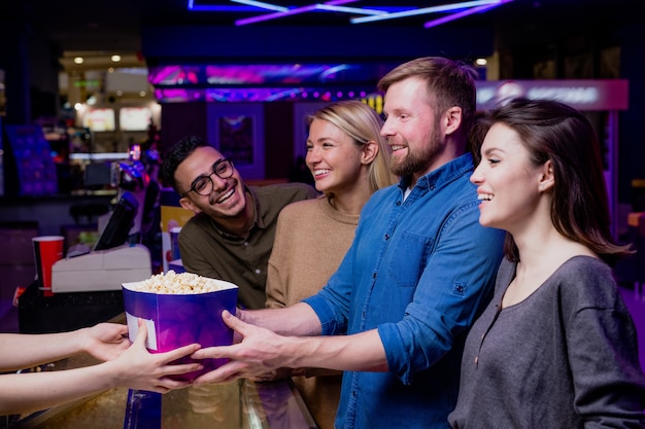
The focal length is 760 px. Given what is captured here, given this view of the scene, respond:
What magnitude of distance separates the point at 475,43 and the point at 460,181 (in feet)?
34.6

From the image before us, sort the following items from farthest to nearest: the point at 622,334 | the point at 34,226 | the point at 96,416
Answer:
the point at 34,226, the point at 96,416, the point at 622,334

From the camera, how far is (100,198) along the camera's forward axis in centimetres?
948

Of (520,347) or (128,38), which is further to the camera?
(128,38)

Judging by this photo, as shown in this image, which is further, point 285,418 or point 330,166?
point 330,166

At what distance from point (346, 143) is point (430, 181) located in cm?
74

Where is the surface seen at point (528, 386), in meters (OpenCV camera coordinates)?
(0.41, 0.34, 1.50)

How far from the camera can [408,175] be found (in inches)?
81.4

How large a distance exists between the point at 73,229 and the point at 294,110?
19.6ft

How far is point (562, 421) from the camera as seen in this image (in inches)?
58.2

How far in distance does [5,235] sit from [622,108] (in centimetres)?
742

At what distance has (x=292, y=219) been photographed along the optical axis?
2746mm

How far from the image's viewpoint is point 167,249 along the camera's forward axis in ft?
11.9

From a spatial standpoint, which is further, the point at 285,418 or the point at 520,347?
the point at 285,418

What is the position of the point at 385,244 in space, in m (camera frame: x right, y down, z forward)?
(0.17, 0.08, 2.03)

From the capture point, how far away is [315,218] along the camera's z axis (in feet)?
8.88

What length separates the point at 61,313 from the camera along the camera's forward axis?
11.2 ft

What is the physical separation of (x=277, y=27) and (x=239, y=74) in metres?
1.06

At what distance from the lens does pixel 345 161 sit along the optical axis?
2.65 metres

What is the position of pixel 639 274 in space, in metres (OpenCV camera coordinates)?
(3.34, 0.63, 8.00)

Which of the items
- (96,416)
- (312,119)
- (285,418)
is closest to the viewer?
(285,418)

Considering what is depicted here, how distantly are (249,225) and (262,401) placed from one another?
3.74ft

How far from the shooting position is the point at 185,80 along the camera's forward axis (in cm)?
1200
